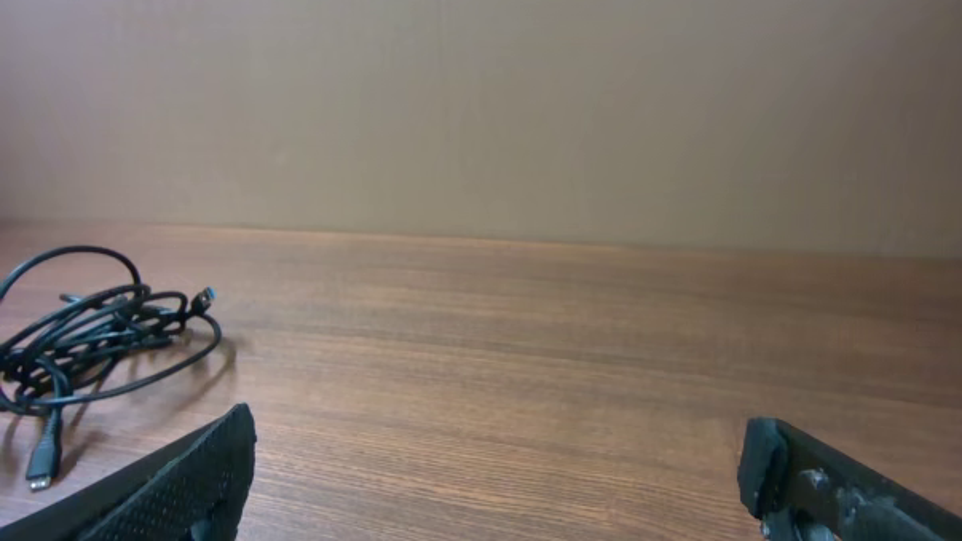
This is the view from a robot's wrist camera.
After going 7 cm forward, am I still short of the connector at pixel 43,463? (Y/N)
Y
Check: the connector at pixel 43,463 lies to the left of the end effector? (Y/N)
Y
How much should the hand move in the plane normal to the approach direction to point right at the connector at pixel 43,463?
left 29.6 cm and down 18.7 cm
